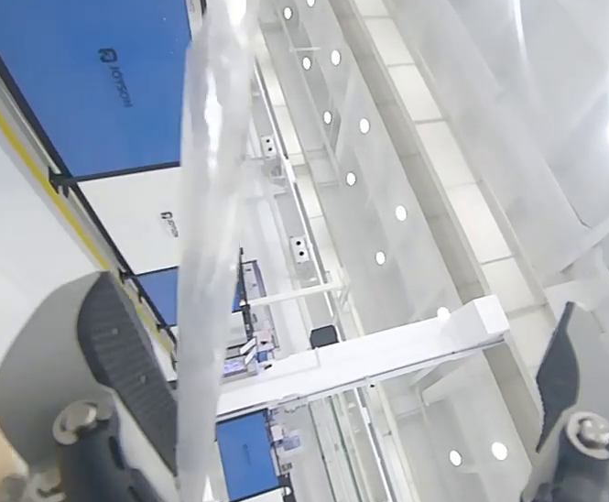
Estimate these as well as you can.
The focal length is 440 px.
### Which sits further from the lens, the spot at pixel (157, 257) or the spot at pixel (129, 169)?
the spot at pixel (157, 257)

### What's the as-the-crow-flies distance from the spot at pixel (11, 36) to the spot at pixel (70, 266)? Use cm.
136 cm

### The spot at pixel (11, 36) is how far from the camera? Use cm.
224 cm

### Give me the difference in range between the spot at pixel (140, 192) and the spot at pixel (138, 64), the first being farther. Use cm.
87 cm

### The spot at pixel (419, 288) and the spot at pixel (70, 266): which of them is farther from the lens?
the spot at pixel (419, 288)

